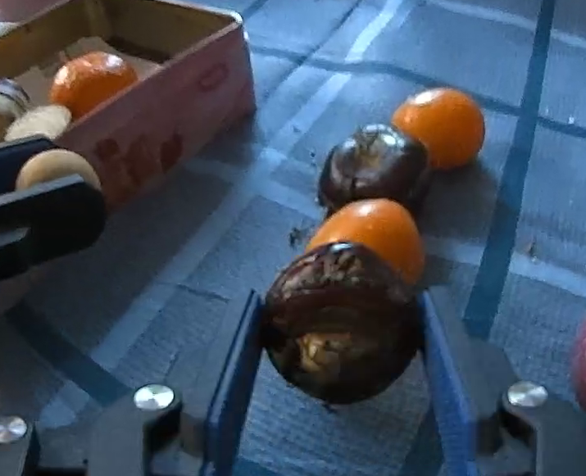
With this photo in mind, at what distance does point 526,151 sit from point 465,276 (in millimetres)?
82

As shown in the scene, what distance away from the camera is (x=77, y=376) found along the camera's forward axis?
15.4cm

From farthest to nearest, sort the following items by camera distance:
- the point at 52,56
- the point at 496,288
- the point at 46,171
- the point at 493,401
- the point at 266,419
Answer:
the point at 52,56 > the point at 496,288 > the point at 266,419 > the point at 46,171 > the point at 493,401

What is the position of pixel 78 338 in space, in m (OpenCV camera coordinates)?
(-0.076, 0.037, 0.164)

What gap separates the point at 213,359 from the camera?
96mm

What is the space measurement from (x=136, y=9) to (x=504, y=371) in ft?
0.925

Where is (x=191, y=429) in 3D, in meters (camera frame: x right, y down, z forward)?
(-0.017, 0.032, 0.079)

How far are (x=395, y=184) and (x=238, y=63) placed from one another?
10.3 centimetres

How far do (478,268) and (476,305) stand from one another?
0.63 inches

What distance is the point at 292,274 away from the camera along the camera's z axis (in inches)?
4.64

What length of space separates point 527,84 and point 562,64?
41 mm

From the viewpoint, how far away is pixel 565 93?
24.4cm

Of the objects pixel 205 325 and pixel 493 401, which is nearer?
pixel 493 401

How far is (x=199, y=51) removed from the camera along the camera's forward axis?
20.4 centimetres

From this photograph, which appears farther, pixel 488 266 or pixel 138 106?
pixel 138 106

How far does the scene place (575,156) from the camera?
0.206m

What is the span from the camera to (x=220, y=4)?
0.351m

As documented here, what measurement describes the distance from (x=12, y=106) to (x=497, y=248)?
24.0 centimetres

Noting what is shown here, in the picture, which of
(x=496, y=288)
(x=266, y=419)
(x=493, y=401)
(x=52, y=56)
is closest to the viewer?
(x=493, y=401)

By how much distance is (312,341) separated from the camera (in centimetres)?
11.0

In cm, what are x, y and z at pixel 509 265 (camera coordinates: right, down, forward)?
(7.7, 1.2, 16.9)

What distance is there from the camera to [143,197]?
0.210 m

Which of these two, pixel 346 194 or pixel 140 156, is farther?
pixel 140 156
